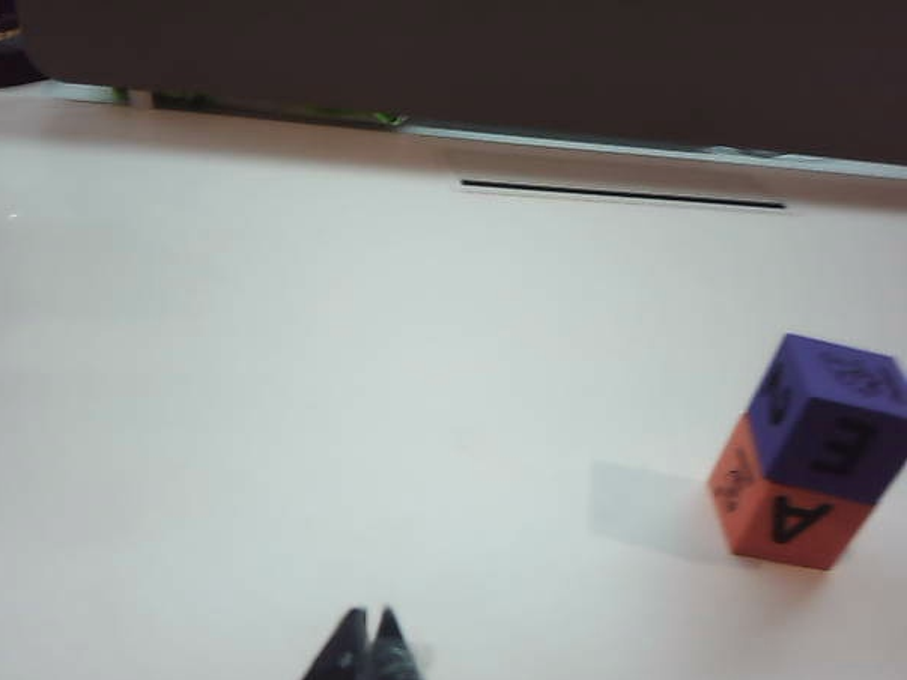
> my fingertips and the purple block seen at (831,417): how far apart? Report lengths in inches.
About 10.3 inches from the purple block seen at (831,417).
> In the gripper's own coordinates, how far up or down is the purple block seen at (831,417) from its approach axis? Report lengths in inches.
The TCP, moving up or down in the gripper's frame to center on the purple block seen at (831,417), needs to go 3.2 inches down.
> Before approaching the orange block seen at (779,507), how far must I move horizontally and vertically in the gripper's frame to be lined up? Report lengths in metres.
The alignment correction needed for the orange block seen at (779,507) in gripper coordinates is 0.167 metres right and 0.135 metres down.
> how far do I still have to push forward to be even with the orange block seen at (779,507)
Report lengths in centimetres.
Still 18.5 centimetres.
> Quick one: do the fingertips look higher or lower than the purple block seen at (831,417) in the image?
The fingertips are lower in the image.
